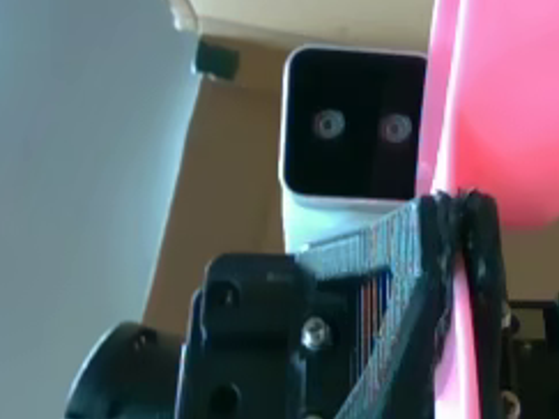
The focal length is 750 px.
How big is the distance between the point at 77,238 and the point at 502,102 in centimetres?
219.2

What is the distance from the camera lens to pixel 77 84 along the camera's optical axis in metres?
2.27

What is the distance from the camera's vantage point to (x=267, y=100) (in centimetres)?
100.4

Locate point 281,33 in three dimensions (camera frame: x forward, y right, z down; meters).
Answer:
(0.996, 0.008, -0.231)

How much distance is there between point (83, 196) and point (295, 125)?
82.74 inches

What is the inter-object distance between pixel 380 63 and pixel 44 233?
215.2 centimetres

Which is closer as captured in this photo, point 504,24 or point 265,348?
point 504,24

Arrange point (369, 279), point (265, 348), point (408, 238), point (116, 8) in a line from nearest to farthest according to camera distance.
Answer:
point (408, 238), point (369, 279), point (265, 348), point (116, 8)

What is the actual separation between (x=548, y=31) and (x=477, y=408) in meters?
0.06

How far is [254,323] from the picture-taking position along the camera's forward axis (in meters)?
0.18

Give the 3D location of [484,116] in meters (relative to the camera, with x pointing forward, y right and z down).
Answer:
(0.119, 0.034, -0.015)

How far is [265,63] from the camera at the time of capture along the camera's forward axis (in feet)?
3.31

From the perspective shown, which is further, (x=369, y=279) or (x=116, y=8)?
(x=116, y=8)

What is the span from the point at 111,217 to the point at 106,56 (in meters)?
0.47

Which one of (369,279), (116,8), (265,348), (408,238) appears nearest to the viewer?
(408,238)

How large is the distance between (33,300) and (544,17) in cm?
225.1

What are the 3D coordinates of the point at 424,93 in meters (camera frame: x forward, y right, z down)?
(0.200, 0.040, -0.032)

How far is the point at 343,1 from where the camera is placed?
2.845 ft

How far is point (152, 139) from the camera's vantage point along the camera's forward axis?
7.276 ft

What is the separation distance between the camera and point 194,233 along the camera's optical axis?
0.99 meters

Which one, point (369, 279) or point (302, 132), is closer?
point (369, 279)

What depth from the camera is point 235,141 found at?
100.3 cm

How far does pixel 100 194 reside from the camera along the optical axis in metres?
2.23
